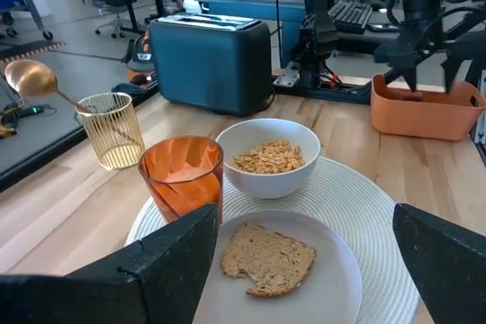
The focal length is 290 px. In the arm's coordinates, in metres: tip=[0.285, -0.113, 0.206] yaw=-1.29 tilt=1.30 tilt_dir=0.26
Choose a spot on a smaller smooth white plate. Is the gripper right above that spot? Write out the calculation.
Smaller smooth white plate: pixel (337, 269)
Where the gripper would land: below the picture
Error right in the picture ≈ 0.065 m
Error up in the picture ≈ 0.117 m
Picture right, in the arm's axes = (cos(yaw), sin(yaw)) = (cos(-1.29), sin(-1.29)) = (0.277, -0.961)
Picture up, in the arm's axes = (-sin(yaw), cos(yaw)) = (0.961, 0.277)
Move = error right · picture right + error up · picture up = 0.065 · (0.277, -0.961) + 0.117 · (0.961, 0.277) = (0.130, -0.030) m
Goal = tip + move = (0.285, -0.113) + (0.130, -0.030) = (0.415, -0.143) m
Length of the move = √(0.130² + (-0.030)²) = 0.133 m
Lined up (within 0.02 m)? 0.133 ≥ 0.02, so no
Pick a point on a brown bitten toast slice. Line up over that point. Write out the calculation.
Brown bitten toast slice: pixel (266, 257)
Where the gripper would land: below the picture
Error right in the picture ≈ -0.014 m
Error up in the picture ≈ 0.128 m
Picture right, in the arm's axes = (cos(yaw), sin(yaw)) = (cos(-1.29), sin(-1.29)) = (0.277, -0.961)
Picture up, in the arm's axes = (-sin(yaw), cos(yaw)) = (0.961, 0.277)
Move = error right · picture right + error up · picture up = -0.014 · (0.277, -0.961) + 0.128 · (0.961, 0.277) = (0.119, 0.049) m
Goal = tip + move = (0.285, -0.113) + (0.119, 0.049) = (0.404, -0.064) m
Length of the move = √(0.119² + 0.049²) = 0.129 m
Lined up already (within 0.02 m)? 0.129 ≥ 0.02, so no
